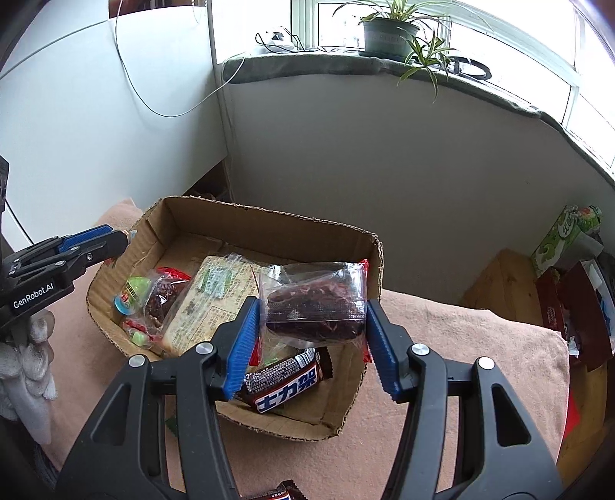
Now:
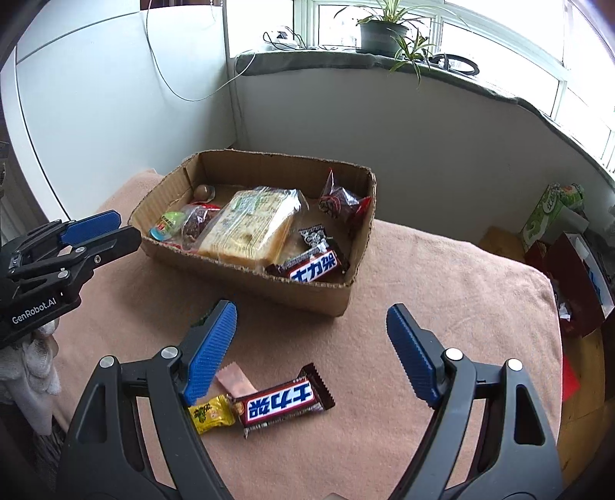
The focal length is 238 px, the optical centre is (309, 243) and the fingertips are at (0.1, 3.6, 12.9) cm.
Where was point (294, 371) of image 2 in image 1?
[274, 479]
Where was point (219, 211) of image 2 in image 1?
[185, 287]
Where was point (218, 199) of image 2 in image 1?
[187, 262]
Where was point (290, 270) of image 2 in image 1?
[257, 397]
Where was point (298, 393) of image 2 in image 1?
out of view
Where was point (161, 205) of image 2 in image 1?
[123, 268]
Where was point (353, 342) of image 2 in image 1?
[340, 454]
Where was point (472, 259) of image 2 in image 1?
[491, 337]
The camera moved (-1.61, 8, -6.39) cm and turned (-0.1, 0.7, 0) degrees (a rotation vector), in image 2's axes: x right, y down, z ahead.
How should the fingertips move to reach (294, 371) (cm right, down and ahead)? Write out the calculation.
In image 1: (274, 479)
Lens distortion: too large to triangulate
Depth ≈ 17.9 cm
Right of the camera ≈ -1.3 cm
Down from the camera ≈ 10.8 cm
Offset = (right, down, depth) − fingertips = (-1.3, 10.8, 17.9) − (0.1, 3.6, 12.9) = (-1.4, 7.2, 5.0) cm
Between the fingers? no
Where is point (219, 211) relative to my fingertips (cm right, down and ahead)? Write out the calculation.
In image 1: (185, 287)
Lens distortion: too large to triangulate
Depth ≈ 25.6 cm
Right of the camera ≈ -10.3 cm
Down from the camera ≈ -3.7 cm
Offset = (right, down, depth) − fingertips = (-10.3, -3.7, 25.6) − (0.1, 3.6, 12.9) = (-10.4, -7.3, 12.7) cm
Between the fingers? no
